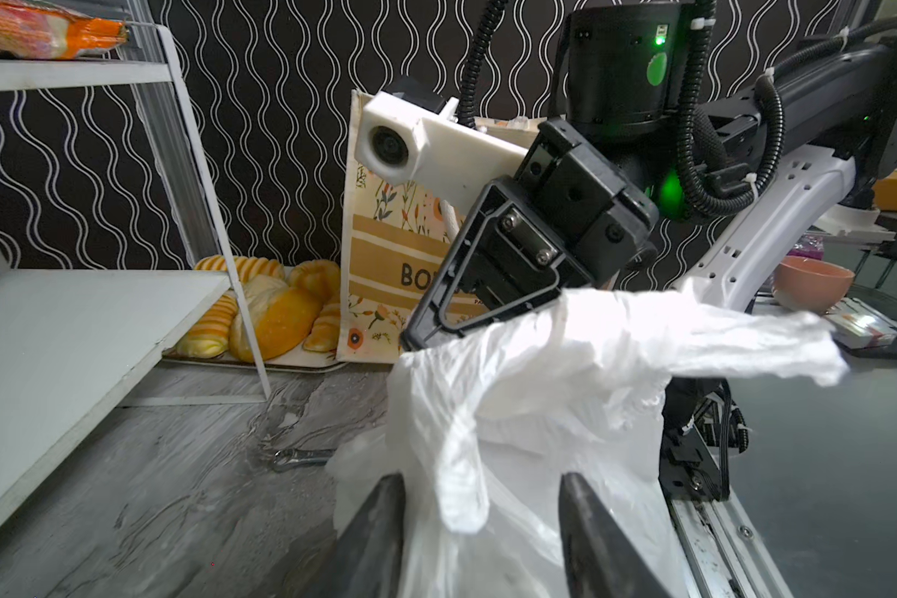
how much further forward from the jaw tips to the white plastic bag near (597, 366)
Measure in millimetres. 25 mm
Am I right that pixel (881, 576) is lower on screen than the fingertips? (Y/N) Y
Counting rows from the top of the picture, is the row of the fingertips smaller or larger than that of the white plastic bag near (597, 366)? larger
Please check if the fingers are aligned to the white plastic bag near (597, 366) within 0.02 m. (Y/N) N
